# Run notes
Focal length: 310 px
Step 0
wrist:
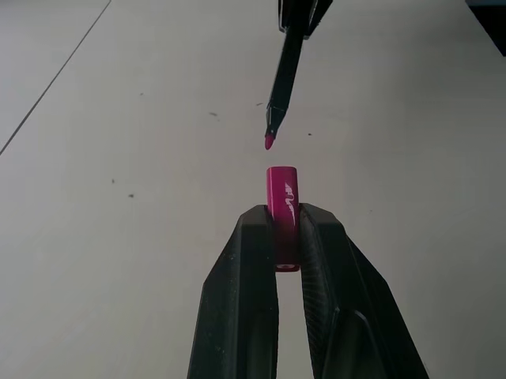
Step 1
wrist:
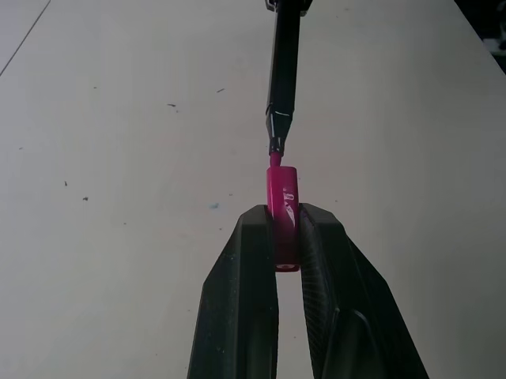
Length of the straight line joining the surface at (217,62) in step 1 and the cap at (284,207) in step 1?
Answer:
Roughly 17.0 cm in a straight line.
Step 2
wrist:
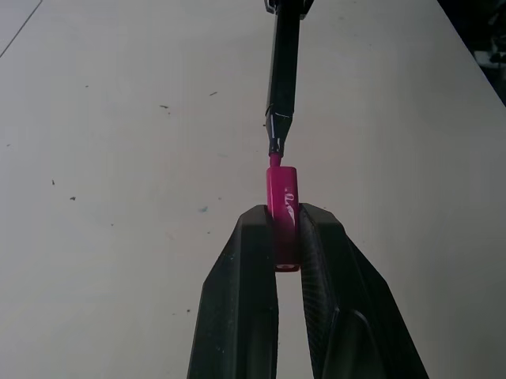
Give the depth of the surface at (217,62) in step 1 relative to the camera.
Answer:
I'd say 22.9 cm.
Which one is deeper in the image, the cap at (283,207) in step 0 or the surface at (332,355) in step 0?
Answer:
It would be the cap at (283,207) in step 0.
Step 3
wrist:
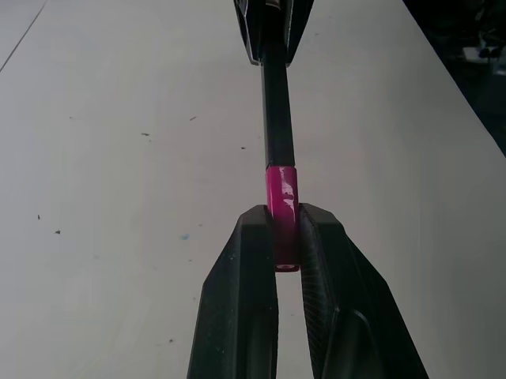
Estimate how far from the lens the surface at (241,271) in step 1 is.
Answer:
I'd say 6.6 cm.
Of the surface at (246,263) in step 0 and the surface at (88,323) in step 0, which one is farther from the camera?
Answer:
The surface at (88,323) in step 0 is the more distant one.
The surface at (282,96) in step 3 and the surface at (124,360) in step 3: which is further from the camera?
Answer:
The surface at (124,360) in step 3, it's more distant.
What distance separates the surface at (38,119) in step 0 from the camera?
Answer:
It's 23.6 cm away.
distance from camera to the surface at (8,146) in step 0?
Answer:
Its depth is about 22.3 cm.
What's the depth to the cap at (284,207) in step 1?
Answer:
Approximately 9.7 cm.
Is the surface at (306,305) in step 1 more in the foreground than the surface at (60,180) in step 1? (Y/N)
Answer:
Y
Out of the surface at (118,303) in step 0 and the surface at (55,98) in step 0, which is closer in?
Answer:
The surface at (118,303) in step 0 is nearer.
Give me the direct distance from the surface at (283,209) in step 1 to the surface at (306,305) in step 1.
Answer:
Around 3.0 cm, point to point.
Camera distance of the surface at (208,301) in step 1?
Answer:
Looks like 6.4 cm.
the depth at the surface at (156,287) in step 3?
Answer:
I'd estimate 15.1 cm.
